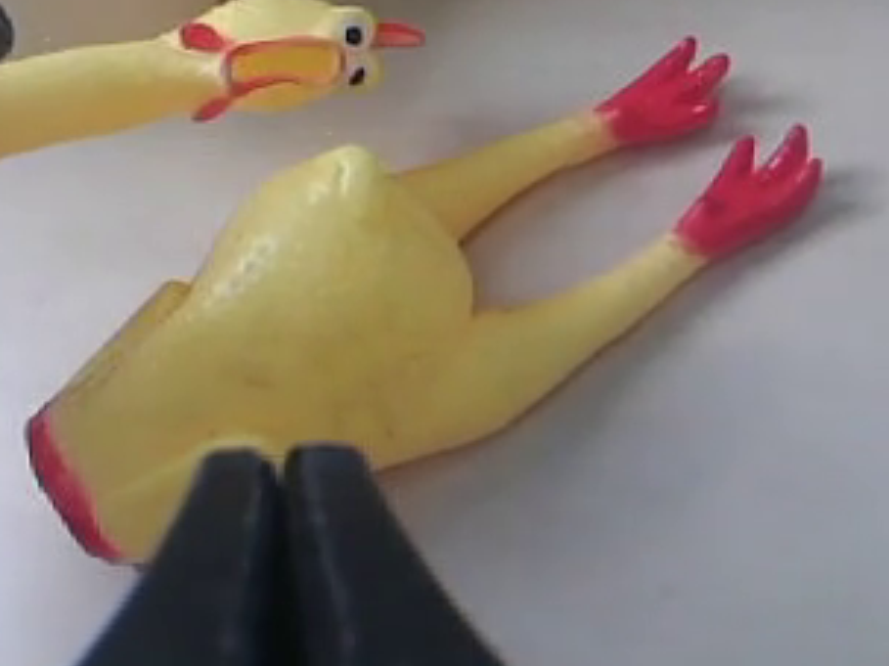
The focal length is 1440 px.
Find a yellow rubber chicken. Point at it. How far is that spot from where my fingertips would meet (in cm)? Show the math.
Where the fingertips would meet: at (274, 551), depth ~ 12.0 cm
Yellow rubber chicken: at (327, 324), depth ~ 36.8 cm
Forward = object depth - fingertip depth = 36.8 - 12.0 = 24.8 cm
Right of the fingertips ~ 1.2 cm
Down from the fingertips ~ 0.8 cm
Distance = sqrt(forward**2 + right**2 + down**2) = sqrt(24.8**2 + 1.2**2 + 0.8**2) = 24.8 cm
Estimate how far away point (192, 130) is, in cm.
50.3
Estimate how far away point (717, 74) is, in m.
0.424
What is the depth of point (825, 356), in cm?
37.2
